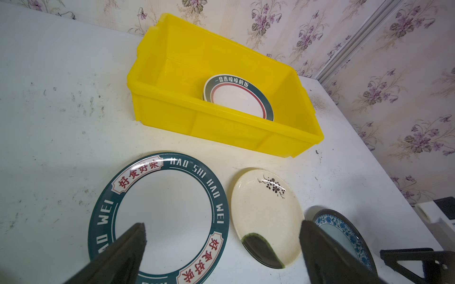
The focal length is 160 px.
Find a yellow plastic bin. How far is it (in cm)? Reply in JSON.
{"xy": [172, 118], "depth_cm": 27.8}
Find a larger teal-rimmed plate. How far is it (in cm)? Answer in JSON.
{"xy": [163, 216], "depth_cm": 23.1}
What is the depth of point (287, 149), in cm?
35.7
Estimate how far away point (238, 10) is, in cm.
49.6
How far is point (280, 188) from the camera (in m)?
0.330
